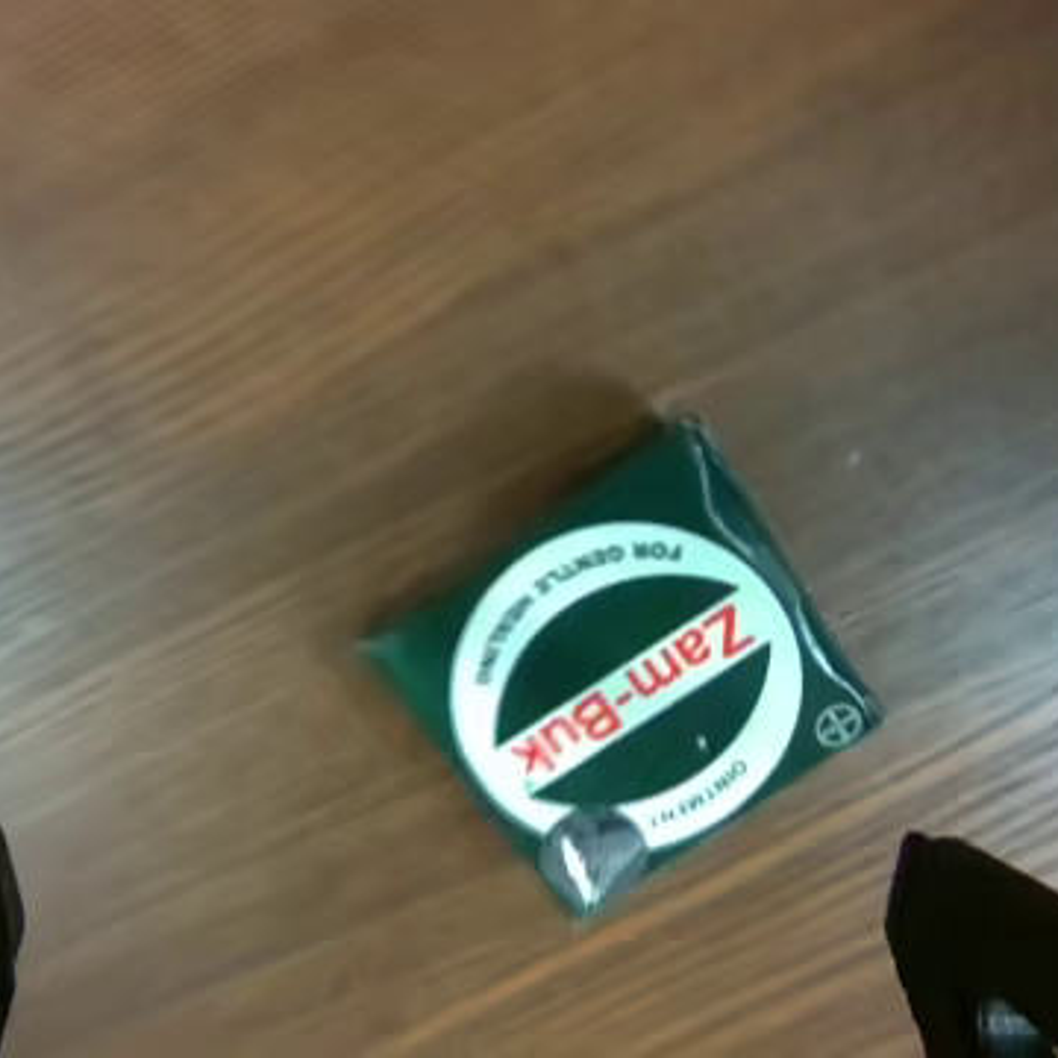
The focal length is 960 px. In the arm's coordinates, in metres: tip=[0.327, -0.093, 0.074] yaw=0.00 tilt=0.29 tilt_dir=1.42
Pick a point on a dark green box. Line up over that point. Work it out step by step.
Dark green box: pixel (627, 686)
Spot straight below the gripper: (463, 686)
Gap right in the picture ≈ 0.027 m
Gap up in the picture ≈ 0.000 m
Picture right, in the arm's axes = (cos(yaw), sin(yaw)) = (cos(0.00), sin(0.00)) = (1.000, 0.000)
Picture up, in the arm's axes = (-sin(yaw), cos(yaw)) = (0.000, 1.000)
Move = gap right × picture right + gap up × picture up = 0.027 × (1.000, 0.000) + 0.000 × (0.000, 1.000) = (0.027, 0.000) m
New position = tip + move = (0.327, -0.093) + (0.027, 0.000) = (0.354, -0.093) m
Distance to move = √(0.027² + 0.000²) = 0.027 m
Lined up before the move (within 0.02 m)? 0.027 ≥ 0.02, so no
